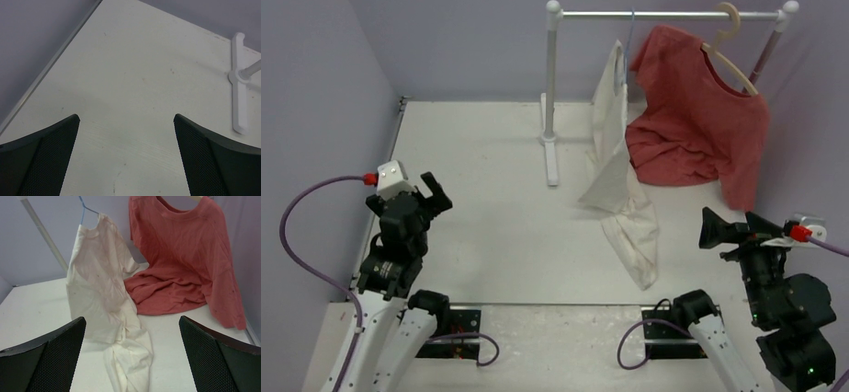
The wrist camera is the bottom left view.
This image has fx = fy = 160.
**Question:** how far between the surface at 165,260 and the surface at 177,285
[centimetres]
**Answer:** About 14.0 cm

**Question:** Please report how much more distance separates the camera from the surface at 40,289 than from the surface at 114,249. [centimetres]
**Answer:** About 23.5 cm

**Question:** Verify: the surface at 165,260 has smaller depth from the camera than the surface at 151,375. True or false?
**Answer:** False

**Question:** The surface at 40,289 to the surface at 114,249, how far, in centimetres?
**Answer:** About 51.9 cm

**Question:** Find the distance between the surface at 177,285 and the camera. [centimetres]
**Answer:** About 63.6 cm

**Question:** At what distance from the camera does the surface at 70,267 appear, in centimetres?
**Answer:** About 36.5 cm

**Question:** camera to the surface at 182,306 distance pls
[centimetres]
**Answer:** About 56.4 cm

